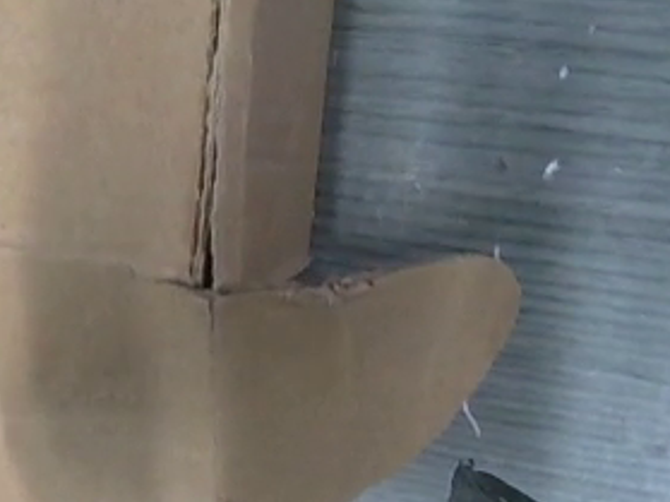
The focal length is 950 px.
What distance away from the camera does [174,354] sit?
0.440ft

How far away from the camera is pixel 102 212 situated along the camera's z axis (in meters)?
0.130

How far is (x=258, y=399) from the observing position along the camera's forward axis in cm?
14.2

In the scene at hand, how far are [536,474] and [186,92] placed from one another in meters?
0.114

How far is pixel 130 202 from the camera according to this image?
129 mm

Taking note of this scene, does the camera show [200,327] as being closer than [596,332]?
Yes

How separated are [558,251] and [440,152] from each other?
1.17 inches

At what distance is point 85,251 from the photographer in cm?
13.1

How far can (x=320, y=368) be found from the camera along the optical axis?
14.9 cm

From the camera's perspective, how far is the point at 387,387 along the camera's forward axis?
16.2 centimetres

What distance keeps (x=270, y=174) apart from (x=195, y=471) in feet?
0.155

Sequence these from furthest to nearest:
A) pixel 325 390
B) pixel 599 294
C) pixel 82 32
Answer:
pixel 599 294 → pixel 325 390 → pixel 82 32

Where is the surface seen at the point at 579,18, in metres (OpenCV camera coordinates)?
(0.044, -0.042, 0.187)

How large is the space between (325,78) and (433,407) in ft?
0.220

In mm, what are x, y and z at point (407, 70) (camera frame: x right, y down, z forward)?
(13, -35, 193)

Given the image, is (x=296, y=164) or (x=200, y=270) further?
(x=296, y=164)

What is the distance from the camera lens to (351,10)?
0.634 ft

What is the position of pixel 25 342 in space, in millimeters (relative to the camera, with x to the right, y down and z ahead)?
(-46, 13, 137)

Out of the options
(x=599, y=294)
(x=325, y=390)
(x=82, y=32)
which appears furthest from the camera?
(x=599, y=294)

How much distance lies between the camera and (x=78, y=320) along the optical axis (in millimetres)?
135

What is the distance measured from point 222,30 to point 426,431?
0.084 meters

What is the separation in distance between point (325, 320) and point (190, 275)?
26 mm

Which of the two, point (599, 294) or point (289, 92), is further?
point (599, 294)
